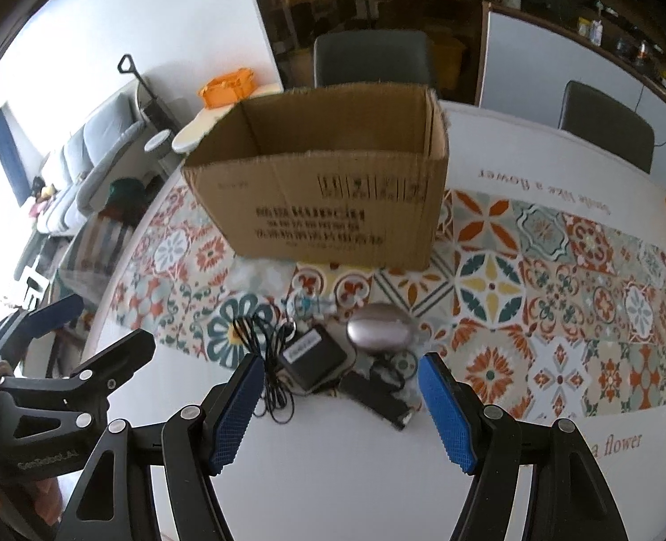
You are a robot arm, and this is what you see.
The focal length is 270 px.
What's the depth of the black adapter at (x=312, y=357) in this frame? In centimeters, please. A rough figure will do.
24cm
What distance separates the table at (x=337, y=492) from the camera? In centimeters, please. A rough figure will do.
19cm
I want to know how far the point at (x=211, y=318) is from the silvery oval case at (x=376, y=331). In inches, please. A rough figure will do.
8in
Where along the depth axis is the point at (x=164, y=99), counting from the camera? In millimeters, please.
1440mm
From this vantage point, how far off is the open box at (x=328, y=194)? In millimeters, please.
213mm
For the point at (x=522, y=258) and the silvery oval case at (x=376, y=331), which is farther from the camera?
the point at (x=522, y=258)
